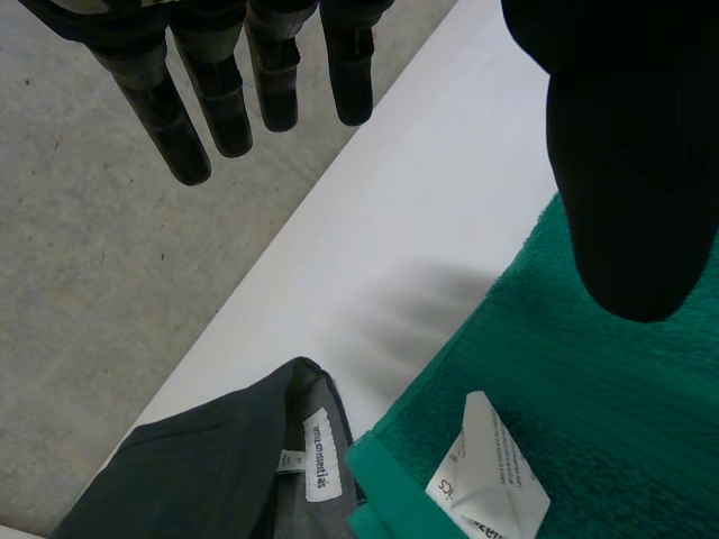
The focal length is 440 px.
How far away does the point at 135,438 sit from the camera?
0.950ft

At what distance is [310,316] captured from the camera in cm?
36.9

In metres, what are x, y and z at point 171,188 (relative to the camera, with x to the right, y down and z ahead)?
(-0.236, -0.106, 0.547)

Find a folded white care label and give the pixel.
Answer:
[492,472]

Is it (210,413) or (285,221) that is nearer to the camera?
(210,413)

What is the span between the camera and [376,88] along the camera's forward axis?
649mm

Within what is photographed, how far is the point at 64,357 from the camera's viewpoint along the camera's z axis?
523 mm

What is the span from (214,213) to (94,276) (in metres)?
0.159

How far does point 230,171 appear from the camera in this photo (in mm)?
575

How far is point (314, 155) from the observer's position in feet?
2.044

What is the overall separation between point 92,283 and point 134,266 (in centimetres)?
4.9

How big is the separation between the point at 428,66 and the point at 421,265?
389mm

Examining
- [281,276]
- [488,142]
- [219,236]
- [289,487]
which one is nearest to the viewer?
[289,487]

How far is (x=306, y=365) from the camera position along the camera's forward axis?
0.269 m

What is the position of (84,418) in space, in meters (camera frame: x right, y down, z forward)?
(-0.343, 0.180, 0.543)

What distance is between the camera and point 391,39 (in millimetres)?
647

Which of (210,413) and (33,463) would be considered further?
(33,463)

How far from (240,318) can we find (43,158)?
28.0 centimetres
